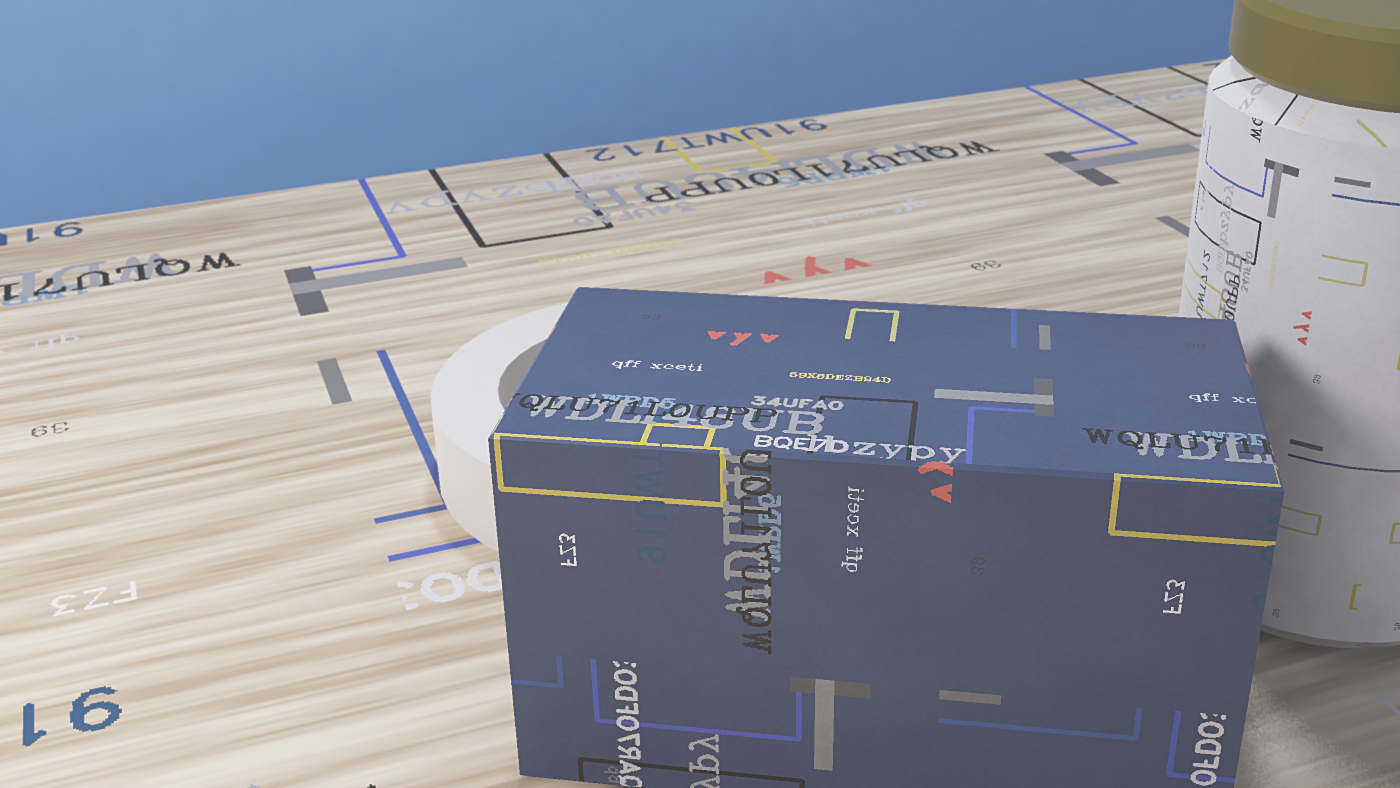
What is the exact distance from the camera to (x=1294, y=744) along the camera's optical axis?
31.7 cm

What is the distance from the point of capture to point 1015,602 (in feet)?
0.901

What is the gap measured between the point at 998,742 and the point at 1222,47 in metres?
0.654

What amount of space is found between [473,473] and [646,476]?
0.113 meters

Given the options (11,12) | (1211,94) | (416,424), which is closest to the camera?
(1211,94)

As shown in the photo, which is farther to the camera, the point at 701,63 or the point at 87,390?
the point at 701,63

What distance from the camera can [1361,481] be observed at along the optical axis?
319 mm

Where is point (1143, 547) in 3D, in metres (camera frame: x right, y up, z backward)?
(0.073, -0.025, -0.266)

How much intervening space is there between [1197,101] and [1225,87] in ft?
1.266

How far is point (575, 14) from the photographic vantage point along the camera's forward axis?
2.363ft

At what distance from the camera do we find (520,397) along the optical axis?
0.289 m

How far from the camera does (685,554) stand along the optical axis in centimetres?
28.2

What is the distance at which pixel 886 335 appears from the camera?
1.013 feet

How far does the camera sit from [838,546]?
0.276 metres

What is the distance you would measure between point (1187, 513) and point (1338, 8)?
10.6 centimetres

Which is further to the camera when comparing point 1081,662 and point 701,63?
point 701,63

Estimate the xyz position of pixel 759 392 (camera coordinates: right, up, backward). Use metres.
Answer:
(0.011, 0.000, -0.289)
